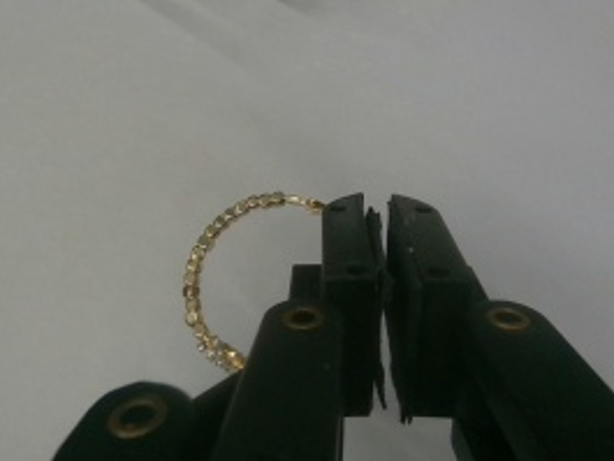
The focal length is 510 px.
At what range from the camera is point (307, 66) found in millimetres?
213

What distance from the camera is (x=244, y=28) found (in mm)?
225

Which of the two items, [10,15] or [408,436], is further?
[10,15]

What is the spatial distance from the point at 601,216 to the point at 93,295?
0.178 m

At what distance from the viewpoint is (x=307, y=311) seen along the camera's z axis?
0.240 ft

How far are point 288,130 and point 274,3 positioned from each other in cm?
7.4

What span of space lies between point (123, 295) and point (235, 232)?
0.141 ft

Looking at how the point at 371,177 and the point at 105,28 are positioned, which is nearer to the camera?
the point at 371,177

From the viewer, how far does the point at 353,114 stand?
0.200m

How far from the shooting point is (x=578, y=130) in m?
0.189

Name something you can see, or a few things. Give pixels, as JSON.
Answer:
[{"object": "thin gold beaded bangle", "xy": [205, 272]}]

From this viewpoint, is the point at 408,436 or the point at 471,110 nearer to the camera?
the point at 408,436

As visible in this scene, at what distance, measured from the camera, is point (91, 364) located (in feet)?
0.542

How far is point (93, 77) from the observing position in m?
0.219

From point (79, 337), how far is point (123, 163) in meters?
0.068

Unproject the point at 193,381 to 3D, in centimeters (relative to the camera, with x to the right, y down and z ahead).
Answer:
(-3.5, 4.7, 16.0)

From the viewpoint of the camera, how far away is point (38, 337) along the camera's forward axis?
0.559ft

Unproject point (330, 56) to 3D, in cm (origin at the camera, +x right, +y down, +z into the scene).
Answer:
(1.0, -7.5, 21.5)
